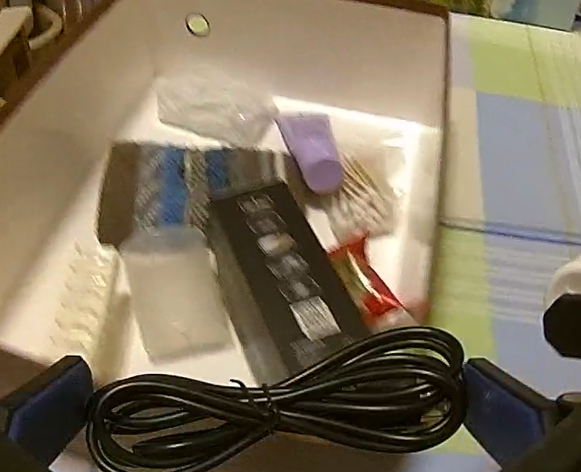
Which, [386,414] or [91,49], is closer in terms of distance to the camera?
[386,414]

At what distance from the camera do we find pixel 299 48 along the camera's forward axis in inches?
18.32

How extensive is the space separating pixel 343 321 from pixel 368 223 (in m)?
0.14

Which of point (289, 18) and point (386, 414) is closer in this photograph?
point (386, 414)

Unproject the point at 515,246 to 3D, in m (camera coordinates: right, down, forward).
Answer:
(0.163, 0.008, 0.415)

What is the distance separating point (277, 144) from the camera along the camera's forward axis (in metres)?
0.47

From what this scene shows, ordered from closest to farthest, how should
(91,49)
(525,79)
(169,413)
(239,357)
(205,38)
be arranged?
(169,413) → (239,357) → (91,49) → (205,38) → (525,79)

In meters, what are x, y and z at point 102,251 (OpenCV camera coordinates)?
(-0.107, 0.009, 0.332)

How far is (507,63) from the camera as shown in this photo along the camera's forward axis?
0.57m

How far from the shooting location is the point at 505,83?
548 mm

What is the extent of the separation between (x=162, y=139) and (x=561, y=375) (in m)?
0.34

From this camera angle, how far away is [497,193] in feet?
1.47

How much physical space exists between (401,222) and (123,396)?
0.32 meters

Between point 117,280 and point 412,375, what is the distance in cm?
25.7

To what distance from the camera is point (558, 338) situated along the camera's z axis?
0.17 meters

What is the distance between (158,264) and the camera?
1.194 ft

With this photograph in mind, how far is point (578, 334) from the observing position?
0.16 metres

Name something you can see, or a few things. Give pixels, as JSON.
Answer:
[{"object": "box", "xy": [150, 129]}, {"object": "coiled cable", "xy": [276, 408]}]
